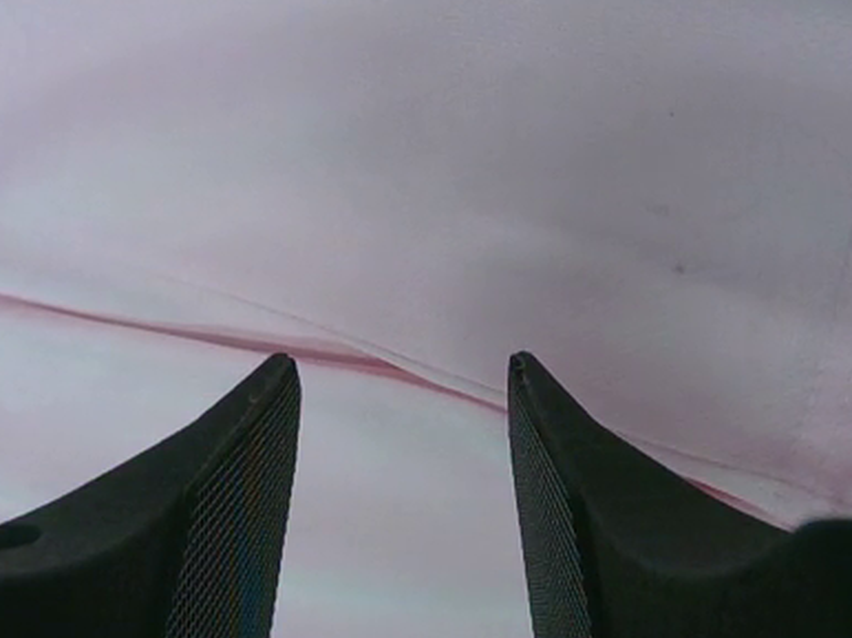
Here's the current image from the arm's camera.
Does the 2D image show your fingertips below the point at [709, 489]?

No.

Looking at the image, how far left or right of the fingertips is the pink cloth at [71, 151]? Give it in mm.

Left by 89 mm.

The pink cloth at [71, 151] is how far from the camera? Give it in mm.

227 mm.

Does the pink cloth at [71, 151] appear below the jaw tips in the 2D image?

No.

